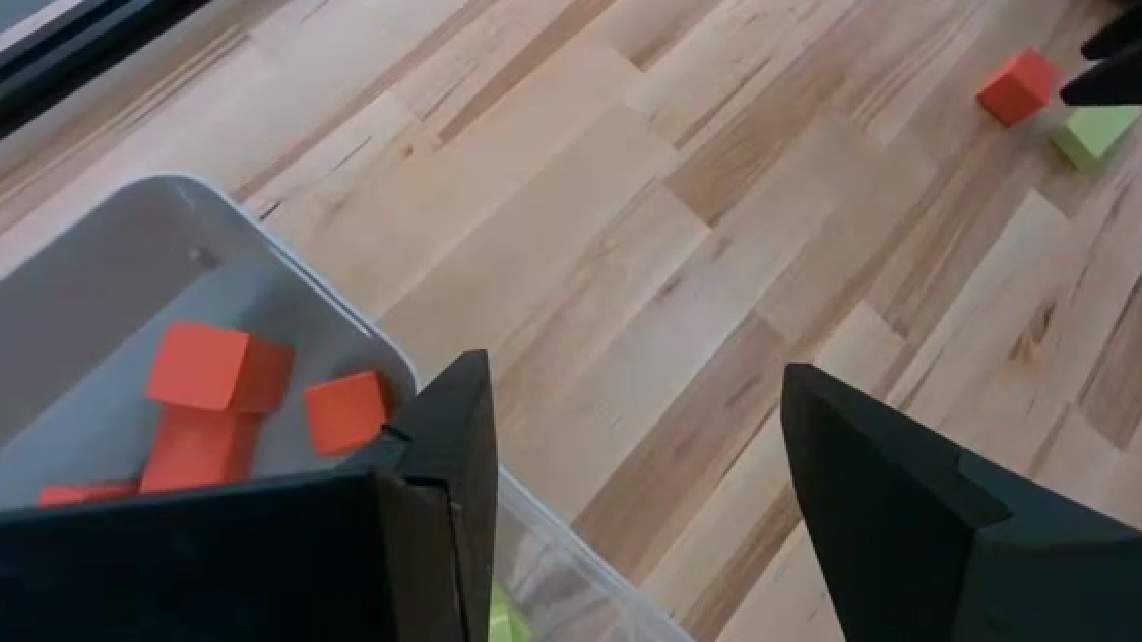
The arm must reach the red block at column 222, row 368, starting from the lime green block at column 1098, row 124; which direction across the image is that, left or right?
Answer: Left
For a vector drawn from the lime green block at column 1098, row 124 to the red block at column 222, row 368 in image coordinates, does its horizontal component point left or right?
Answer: Left
